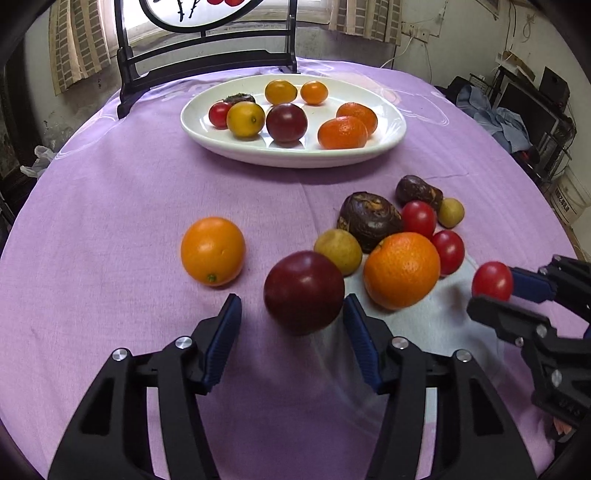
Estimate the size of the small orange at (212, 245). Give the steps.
Real size ≈ 3.8 cm
Edge pixels: (207, 286), (217, 216)
Apparent size = √((217 − 207)² + (286 − 216)²) = 71 px
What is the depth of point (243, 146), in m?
0.148
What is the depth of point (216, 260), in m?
0.108
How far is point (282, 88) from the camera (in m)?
0.236
